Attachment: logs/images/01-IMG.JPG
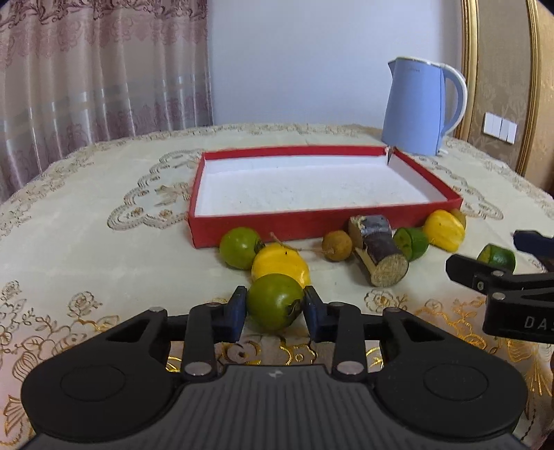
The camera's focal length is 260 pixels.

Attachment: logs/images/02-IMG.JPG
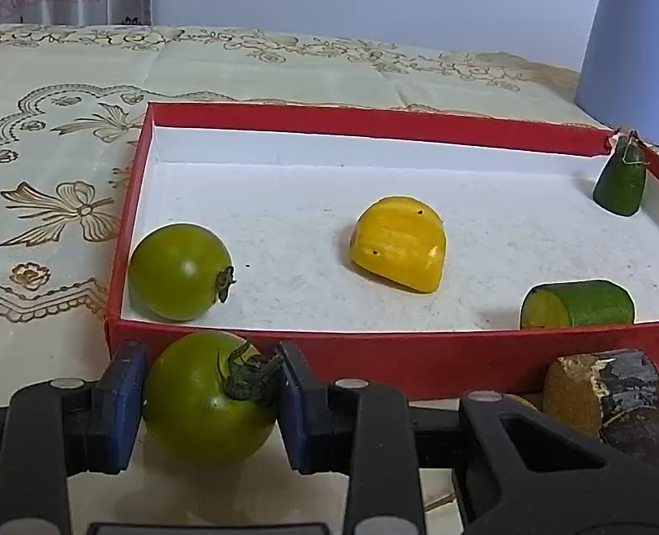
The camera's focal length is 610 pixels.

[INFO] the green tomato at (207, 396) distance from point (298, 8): 1224 mm
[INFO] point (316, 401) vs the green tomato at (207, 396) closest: point (316, 401)
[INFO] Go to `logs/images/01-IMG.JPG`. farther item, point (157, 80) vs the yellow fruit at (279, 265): point (157, 80)
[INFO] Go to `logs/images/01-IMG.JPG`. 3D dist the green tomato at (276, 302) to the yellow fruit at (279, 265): 52 mm
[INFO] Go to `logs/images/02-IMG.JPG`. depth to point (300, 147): 339 mm
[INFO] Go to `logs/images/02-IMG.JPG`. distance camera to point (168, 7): 1273 mm
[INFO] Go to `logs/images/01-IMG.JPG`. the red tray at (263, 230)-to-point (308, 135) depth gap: 356 mm
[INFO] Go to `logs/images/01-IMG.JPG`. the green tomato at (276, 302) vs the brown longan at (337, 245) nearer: the green tomato
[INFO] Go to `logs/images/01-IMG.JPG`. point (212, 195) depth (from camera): 316 mm
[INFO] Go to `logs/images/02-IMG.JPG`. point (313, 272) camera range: 257 mm
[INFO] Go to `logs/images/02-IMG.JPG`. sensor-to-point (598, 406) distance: 173 mm
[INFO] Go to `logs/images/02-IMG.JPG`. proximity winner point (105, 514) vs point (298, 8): point (105, 514)
